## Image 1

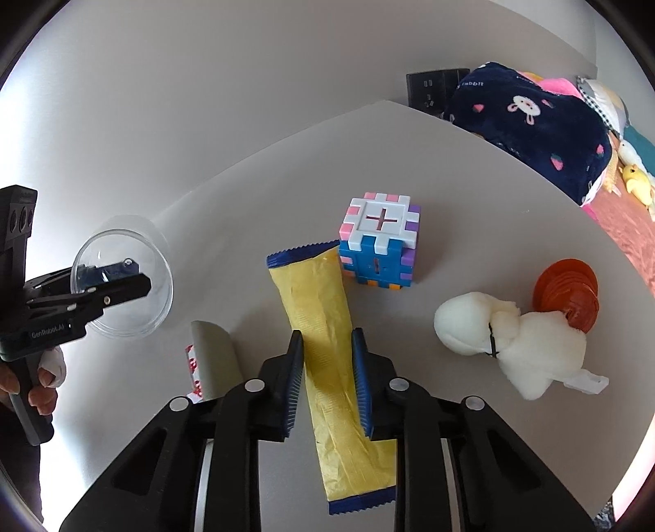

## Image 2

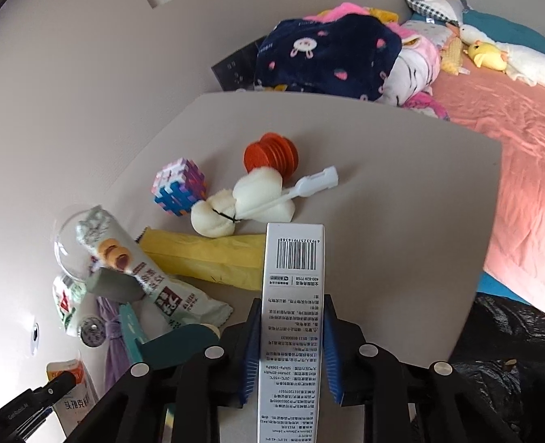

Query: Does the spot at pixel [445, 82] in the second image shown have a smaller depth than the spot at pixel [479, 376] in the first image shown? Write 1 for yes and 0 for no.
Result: 0
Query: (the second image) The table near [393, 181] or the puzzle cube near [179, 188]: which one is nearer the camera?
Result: the table
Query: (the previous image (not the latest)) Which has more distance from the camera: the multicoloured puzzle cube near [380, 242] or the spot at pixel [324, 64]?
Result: the spot at pixel [324, 64]
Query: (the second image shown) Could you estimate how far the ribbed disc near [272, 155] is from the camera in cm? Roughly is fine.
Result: 19 cm
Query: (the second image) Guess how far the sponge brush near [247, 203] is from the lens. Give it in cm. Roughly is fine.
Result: 17 cm
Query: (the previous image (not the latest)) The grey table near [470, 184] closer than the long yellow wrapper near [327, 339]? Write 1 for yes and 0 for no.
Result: 0
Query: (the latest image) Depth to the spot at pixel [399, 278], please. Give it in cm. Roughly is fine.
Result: 14 cm
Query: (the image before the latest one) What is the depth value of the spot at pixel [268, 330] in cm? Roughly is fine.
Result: 15 cm
